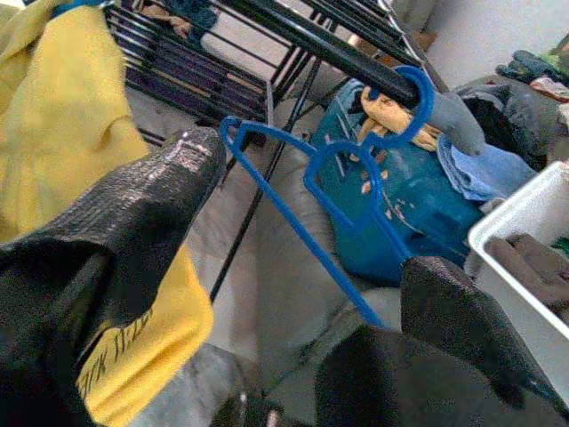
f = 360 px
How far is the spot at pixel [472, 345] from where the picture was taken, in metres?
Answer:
Close to 0.070 m.
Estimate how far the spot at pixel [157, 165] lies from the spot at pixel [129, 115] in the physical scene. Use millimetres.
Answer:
Approximately 136 mm.
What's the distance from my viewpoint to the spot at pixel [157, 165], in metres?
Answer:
Approximately 0.070 m.
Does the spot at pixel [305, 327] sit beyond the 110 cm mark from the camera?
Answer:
no
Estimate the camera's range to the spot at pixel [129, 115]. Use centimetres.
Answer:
Its depth is about 18.8 cm.
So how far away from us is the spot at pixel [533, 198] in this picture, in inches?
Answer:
That's 22.8 in.
